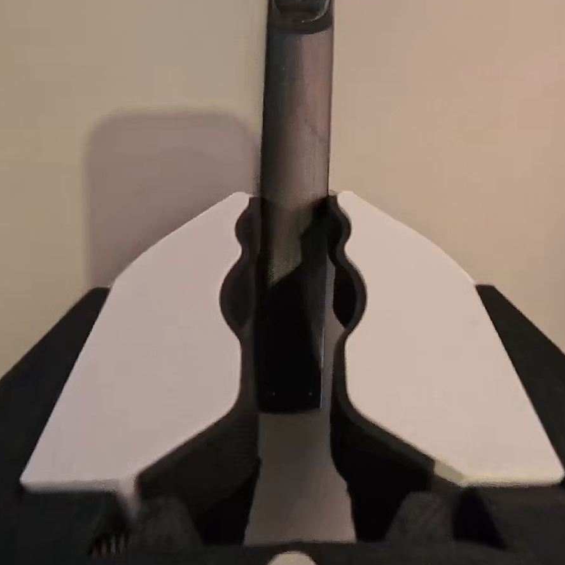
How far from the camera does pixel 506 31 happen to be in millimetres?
148

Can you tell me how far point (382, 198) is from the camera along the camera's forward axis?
5.82 inches

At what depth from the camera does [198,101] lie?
0.469 ft

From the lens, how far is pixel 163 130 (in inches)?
5.62

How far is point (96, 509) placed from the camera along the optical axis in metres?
0.065

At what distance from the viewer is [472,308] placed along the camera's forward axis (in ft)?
0.295

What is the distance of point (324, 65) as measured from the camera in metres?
0.140
